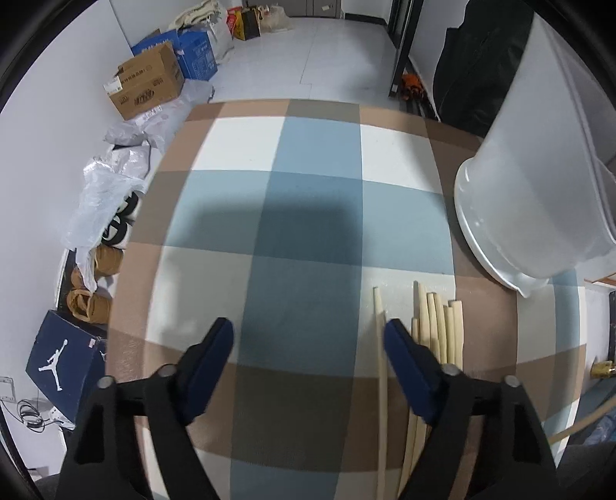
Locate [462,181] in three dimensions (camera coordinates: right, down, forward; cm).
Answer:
(10.5, -5.5, 13.0)

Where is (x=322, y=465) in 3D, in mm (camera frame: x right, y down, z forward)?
(8, 114, 97)

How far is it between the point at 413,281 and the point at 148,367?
6.77 inches

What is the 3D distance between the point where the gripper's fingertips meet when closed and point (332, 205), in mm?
74

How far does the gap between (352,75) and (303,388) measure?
119.1cm

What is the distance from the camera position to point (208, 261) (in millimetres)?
134

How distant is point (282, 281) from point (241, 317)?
3.0cm

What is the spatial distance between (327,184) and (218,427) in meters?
0.165

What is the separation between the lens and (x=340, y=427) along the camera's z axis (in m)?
0.106

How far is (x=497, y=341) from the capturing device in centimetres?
11.6

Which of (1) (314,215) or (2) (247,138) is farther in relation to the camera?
(2) (247,138)

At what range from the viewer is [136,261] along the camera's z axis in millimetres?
133

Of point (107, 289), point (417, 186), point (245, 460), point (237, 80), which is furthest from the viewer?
point (237, 80)

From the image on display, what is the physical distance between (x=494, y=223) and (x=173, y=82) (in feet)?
3.198

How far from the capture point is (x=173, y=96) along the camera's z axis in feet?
2.002

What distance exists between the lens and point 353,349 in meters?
0.120

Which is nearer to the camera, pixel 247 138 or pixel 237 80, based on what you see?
pixel 247 138

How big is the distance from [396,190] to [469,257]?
69mm

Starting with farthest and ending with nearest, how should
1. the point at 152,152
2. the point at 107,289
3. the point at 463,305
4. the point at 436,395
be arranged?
the point at 152,152
the point at 107,289
the point at 463,305
the point at 436,395

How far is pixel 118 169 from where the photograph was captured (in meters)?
0.576

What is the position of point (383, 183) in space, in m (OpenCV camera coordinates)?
(0.053, -0.055, 0.152)

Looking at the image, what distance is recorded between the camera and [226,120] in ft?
0.564

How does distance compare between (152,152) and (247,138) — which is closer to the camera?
(247,138)

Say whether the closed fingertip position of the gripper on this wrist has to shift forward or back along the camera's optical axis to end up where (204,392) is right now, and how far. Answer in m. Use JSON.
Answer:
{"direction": "back", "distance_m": 0.059}

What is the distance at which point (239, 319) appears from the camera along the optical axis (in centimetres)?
12.4

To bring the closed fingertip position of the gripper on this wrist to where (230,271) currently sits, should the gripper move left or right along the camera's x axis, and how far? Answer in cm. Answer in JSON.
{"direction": "left", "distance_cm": 4.4}

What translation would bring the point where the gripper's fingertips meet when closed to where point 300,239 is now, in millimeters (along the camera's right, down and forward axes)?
(-4, -49, 8)
